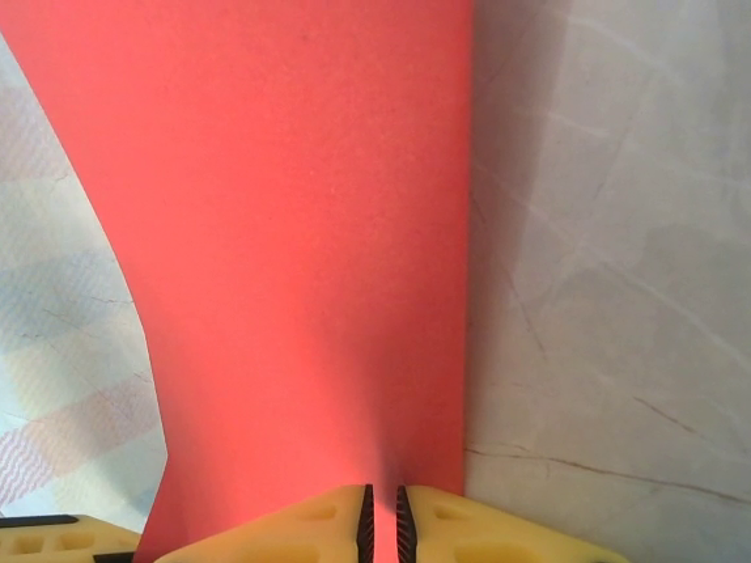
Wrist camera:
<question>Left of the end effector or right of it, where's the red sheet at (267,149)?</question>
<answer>Left</answer>
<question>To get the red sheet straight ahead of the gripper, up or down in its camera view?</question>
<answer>Up</answer>
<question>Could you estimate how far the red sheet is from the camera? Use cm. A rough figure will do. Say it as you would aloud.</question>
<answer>Eight centimetres</answer>
